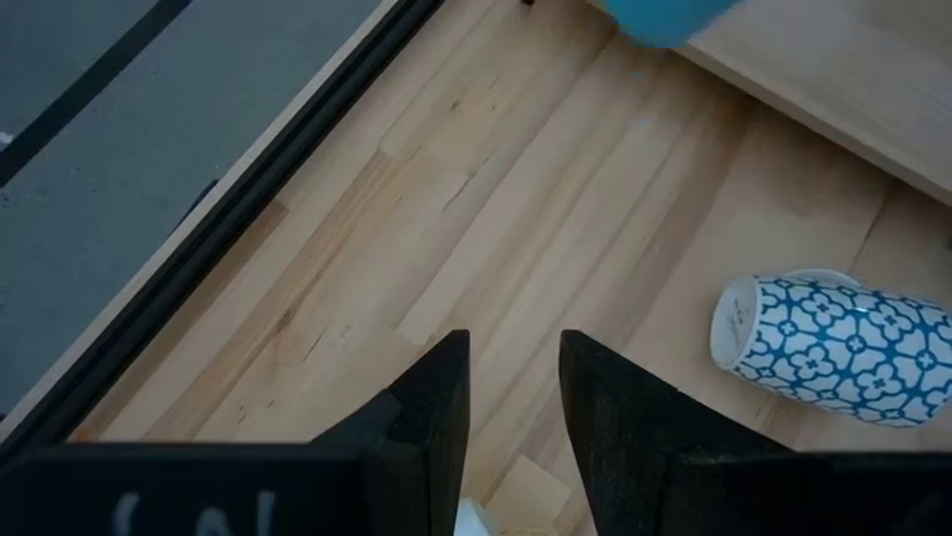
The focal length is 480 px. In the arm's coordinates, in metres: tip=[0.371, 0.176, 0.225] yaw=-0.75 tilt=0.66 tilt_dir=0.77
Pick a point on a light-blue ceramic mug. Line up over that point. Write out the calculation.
Light-blue ceramic mug: pixel (844, 344)
Where the gripper would land: (483, 402)
Offset right in the image ≈ 0.203 m
Offset up in the image ≈ 0.027 m
Image right, in the arm's axes = (cos(yaw), sin(yaw)) = (cos(-0.75), sin(-0.75)) = (0.732, -0.682)
Image up, in the arm's axes = (-sin(yaw), cos(yaw)) = (0.682, 0.732)
Move = offset right × image right + offset up × image up = 0.203 × (0.732, -0.682) + 0.027 × (0.682, 0.732) = (0.167, -0.119) m
Goal = tip + move = (0.371, 0.176) + (0.167, -0.119) = (0.538, 0.057) m
Distance to move = √(0.167² + (-0.119)²) = 0.205 m
Lined up before moving (within 0.02 m)? 0.205 ≥ 0.02, so no
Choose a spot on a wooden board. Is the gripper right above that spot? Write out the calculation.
Wooden board: pixel (551, 183)
Where the gripper would land: (483, 402)
Offset right in the image ≈ 0.053 m
Offset up in the image ≈ 0.162 m
Image right, in the arm's axes = (cos(yaw), sin(yaw)) = (cos(-0.75), sin(-0.75)) = (0.732, -0.682)
Image up, in the arm's axes = (-sin(yaw), cos(yaw)) = (0.682, 0.732)
Move = offset right × image right + offset up × image up = 0.053 × (0.732, -0.682) + 0.162 × (0.682, 0.732) = (0.149, 0.082) m
Goal = tip + move = (0.371, 0.176) + (0.149, 0.082) = (0.520, 0.258) m
Distance to move = √(0.149² + 0.082²) = 0.170 m
Lined up (within 0.02 m)? 0.170 ≥ 0.02, so no
